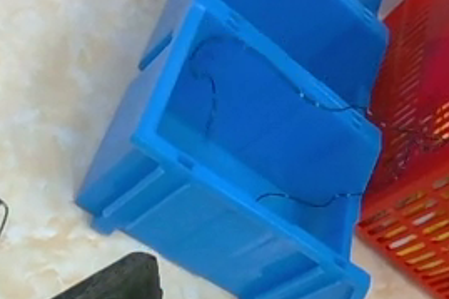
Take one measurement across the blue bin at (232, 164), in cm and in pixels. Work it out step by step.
Actual size ≈ 18.1 cm
Opposite edges: (200, 275), (311, 77)
Size in pixels = sqrt((311 - 200)^2 + (275 - 77)^2) = 227 px
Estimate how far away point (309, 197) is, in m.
0.625
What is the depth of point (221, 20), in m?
0.484
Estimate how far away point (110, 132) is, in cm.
48.6
